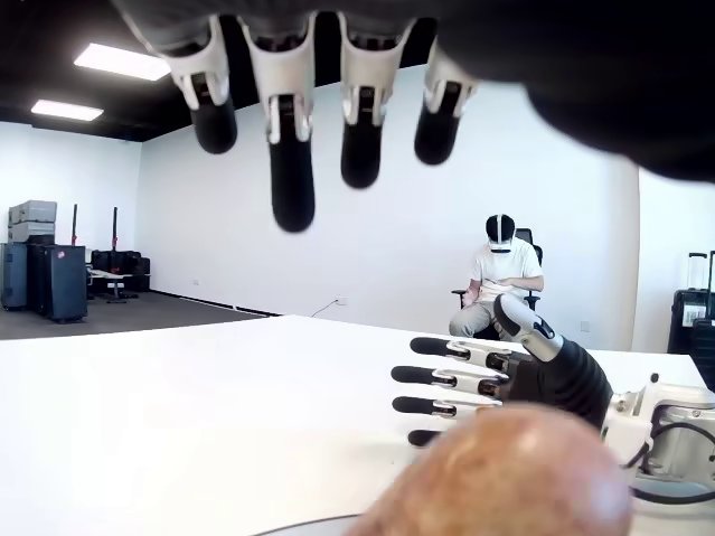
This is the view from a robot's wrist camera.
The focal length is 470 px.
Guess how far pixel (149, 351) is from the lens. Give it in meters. The camera is 0.546 m from pixel (149, 351).
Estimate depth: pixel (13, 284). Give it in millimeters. 3920 mm.
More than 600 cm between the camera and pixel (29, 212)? no
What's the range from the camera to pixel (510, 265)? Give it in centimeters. 243.4 cm or so.
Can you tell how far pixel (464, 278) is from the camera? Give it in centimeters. The camera is 363.4 cm from pixel (464, 278).
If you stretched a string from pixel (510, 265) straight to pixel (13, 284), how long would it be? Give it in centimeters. About 479.3 cm, straight-line.
